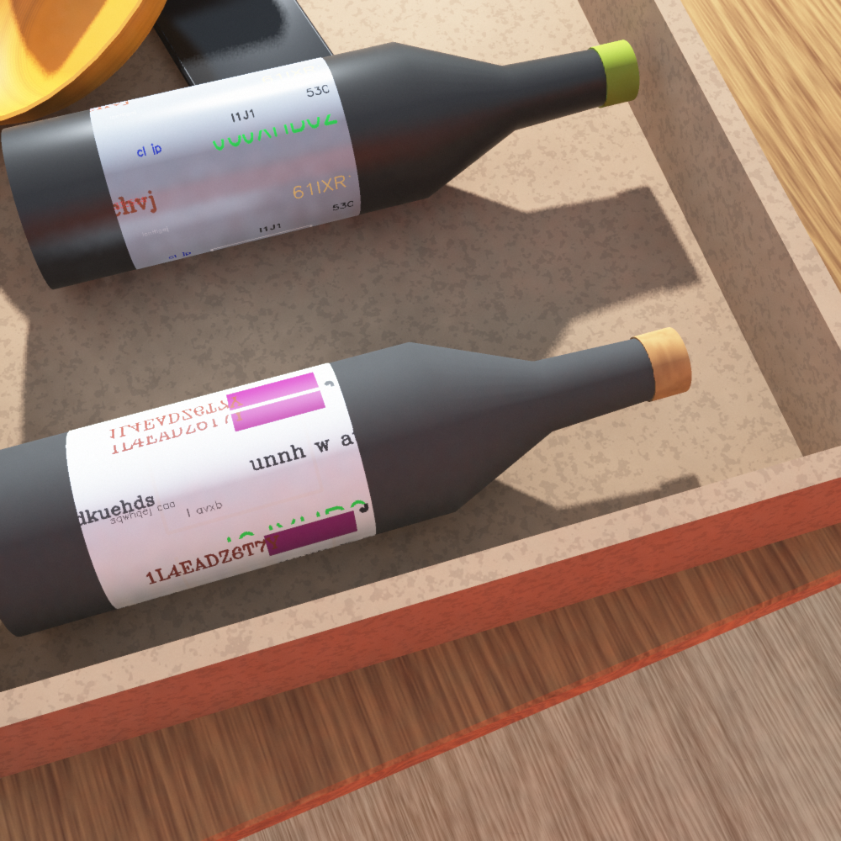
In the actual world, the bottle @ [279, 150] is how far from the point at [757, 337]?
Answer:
24.1 cm
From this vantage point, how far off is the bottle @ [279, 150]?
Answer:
50.7 cm
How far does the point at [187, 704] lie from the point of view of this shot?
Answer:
44.8 cm
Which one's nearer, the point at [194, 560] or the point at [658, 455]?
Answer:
the point at [194, 560]
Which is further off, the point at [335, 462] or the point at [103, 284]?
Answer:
the point at [103, 284]
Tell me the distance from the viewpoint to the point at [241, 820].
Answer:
45.6 cm
